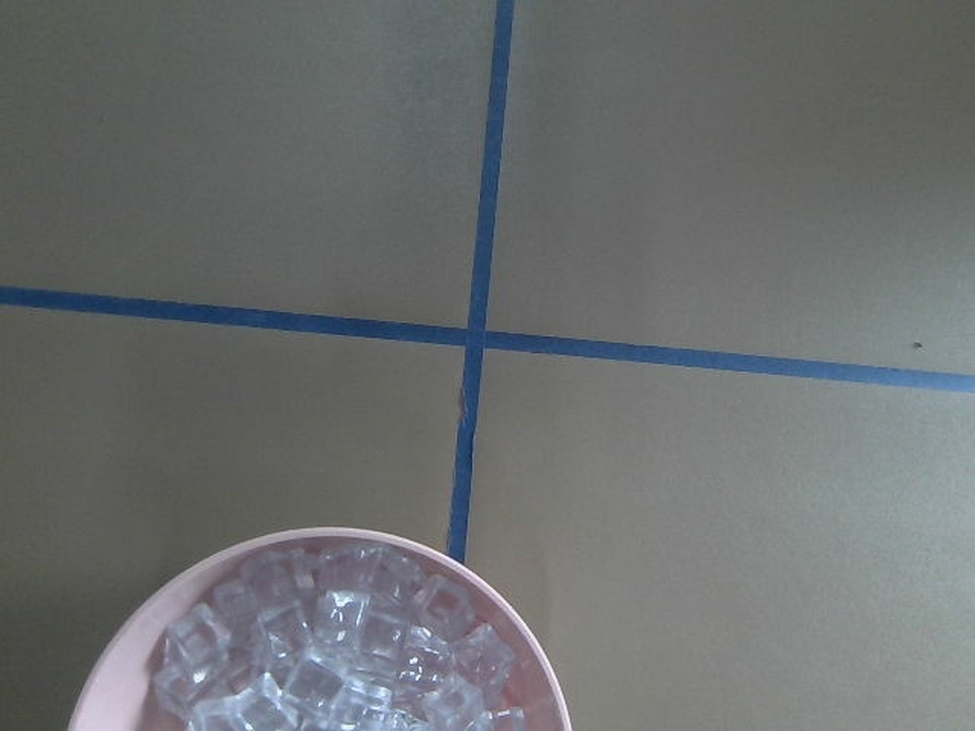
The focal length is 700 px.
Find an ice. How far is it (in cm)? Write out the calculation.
Position in the image: (445, 609)
Edge pixels: (422, 589), (469, 626)
Apparent size = √((469 − 422)² + (626 − 589)²) = 60 px
Actual size ≈ 2.9 cm
Depth = focal length × actual size / apparent size = 700 × 2.9 / 60 = 33.8 cm
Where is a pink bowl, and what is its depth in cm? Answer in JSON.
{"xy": [113, 704], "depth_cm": 29.4}
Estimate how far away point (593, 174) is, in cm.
41.2
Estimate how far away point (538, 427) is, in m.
0.395
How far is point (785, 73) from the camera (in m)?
0.429
